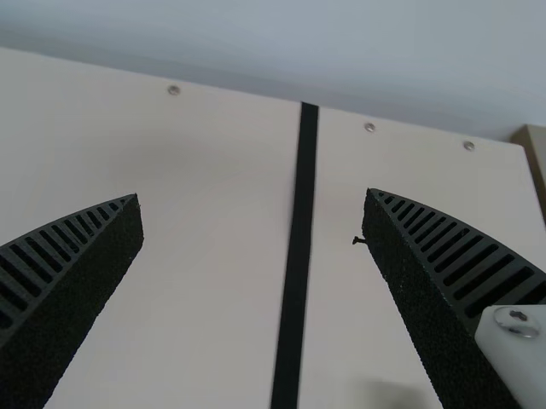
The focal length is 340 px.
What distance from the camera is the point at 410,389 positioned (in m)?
0.307

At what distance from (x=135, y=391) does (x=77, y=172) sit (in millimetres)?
229

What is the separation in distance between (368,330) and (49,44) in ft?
1.777

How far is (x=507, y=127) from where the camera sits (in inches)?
20.11

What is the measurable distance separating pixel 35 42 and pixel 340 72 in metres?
0.419

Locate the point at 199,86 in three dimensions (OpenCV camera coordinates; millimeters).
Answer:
(-98, -155, 439)

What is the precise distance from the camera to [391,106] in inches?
19.37

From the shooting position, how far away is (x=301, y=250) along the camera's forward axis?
1.160 feet

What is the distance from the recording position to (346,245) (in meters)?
0.362

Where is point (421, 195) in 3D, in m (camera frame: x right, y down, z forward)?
(0.179, -0.010, 0.406)

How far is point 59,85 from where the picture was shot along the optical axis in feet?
1.341

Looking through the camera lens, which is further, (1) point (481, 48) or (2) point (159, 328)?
(1) point (481, 48)

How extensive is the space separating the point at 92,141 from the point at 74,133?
0.025 metres

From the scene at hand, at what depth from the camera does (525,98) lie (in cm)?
46.0

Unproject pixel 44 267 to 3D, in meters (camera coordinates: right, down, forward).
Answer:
(-0.054, 0.015, 0.078)

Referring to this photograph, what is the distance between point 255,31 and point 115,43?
0.626ft

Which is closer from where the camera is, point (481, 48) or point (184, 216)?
point (184, 216)

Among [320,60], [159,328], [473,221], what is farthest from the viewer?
[320,60]

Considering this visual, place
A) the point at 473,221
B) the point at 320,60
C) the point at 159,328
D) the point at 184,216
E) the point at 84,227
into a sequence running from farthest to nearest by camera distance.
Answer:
the point at 320,60 > the point at 473,221 > the point at 184,216 > the point at 159,328 > the point at 84,227

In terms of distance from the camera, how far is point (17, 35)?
0.449 m

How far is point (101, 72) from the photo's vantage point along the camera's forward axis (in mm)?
427

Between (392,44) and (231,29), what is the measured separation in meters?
0.199

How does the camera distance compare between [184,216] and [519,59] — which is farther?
[519,59]
